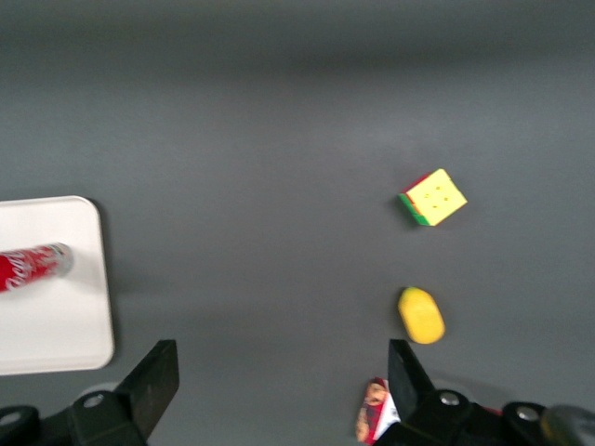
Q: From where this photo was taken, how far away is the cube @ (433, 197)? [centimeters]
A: ~45 cm.
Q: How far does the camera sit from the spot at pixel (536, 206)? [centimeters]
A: ~49 cm.
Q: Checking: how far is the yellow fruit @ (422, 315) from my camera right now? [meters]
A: ~0.45 m.
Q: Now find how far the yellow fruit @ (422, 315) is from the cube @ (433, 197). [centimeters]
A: ~15 cm.
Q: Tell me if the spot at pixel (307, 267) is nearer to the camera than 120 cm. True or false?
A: True.
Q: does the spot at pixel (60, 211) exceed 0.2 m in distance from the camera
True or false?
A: True.
